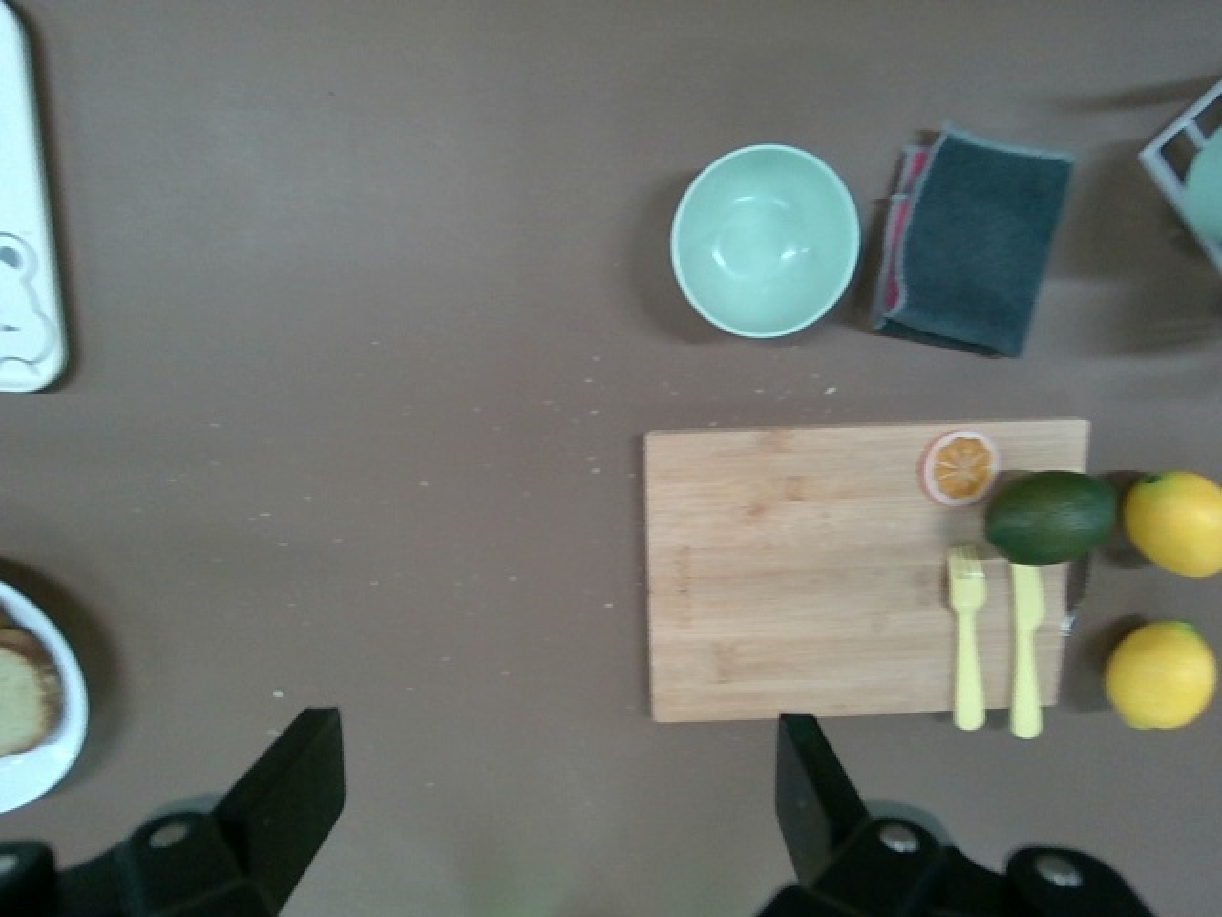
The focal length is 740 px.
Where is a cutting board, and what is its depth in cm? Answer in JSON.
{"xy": [799, 539], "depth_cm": 56.2}
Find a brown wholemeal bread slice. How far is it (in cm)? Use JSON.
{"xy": [31, 696], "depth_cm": 55.8}
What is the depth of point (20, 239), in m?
0.519
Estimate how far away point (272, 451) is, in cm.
56.1
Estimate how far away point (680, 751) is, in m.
0.620
